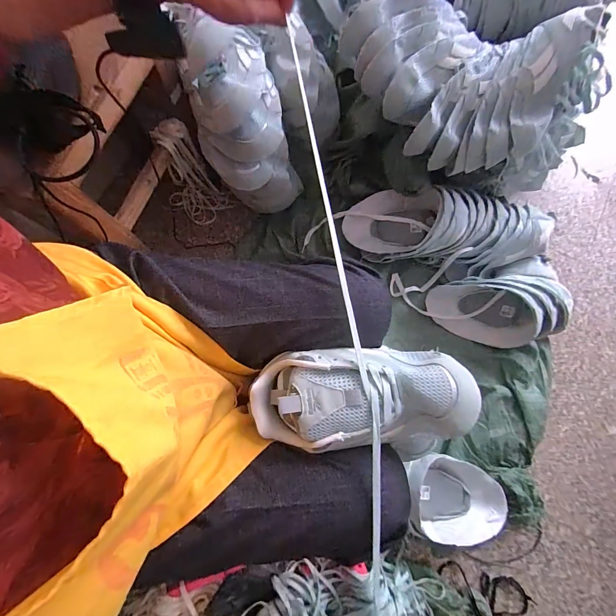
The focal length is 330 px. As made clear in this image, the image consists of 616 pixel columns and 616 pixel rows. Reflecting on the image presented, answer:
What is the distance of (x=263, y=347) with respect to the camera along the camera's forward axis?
1.191 ft

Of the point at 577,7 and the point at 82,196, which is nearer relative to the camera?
the point at 82,196

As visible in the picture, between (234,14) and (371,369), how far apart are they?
15.27 inches

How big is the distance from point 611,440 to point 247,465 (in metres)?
0.90

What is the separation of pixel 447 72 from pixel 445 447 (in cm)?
72.7

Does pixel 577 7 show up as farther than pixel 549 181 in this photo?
No

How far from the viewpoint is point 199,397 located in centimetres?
33.3

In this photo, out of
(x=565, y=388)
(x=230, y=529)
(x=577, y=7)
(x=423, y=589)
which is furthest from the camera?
(x=565, y=388)

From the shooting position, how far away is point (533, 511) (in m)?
0.68

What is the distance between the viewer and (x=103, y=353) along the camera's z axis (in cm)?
23.8

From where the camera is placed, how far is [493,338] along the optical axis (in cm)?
76.3

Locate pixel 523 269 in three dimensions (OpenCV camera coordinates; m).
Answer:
(0.486, -0.087, 0.737)

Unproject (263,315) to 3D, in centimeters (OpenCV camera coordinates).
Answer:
(-4.8, 0.8, 35.1)

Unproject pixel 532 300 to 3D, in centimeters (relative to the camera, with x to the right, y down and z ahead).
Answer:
(46.9, -1.7, 68.3)

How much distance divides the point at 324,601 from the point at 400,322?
581 mm

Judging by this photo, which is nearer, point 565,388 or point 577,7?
point 577,7

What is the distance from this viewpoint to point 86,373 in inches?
8.70

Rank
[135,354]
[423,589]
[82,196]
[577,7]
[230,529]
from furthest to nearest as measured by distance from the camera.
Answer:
[423,589] → [577,7] → [82,196] → [230,529] → [135,354]

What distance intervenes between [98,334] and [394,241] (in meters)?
0.67

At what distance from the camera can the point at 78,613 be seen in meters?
0.20

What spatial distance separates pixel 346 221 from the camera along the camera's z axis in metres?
0.80

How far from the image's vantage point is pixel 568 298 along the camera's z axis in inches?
27.88

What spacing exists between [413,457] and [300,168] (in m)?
0.69
